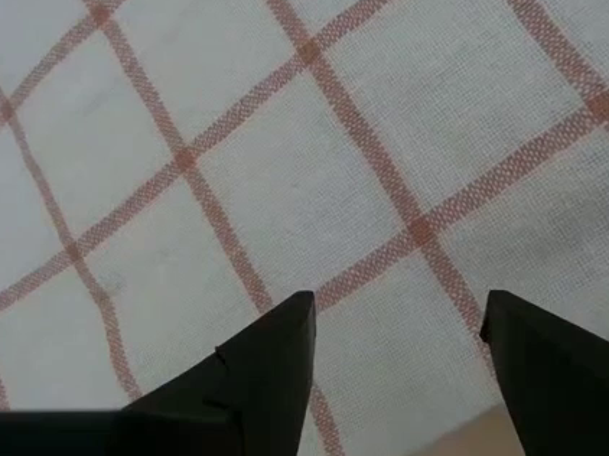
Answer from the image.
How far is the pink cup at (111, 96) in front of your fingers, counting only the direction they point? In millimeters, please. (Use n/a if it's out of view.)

n/a

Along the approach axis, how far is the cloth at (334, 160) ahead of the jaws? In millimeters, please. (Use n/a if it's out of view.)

53 millimetres

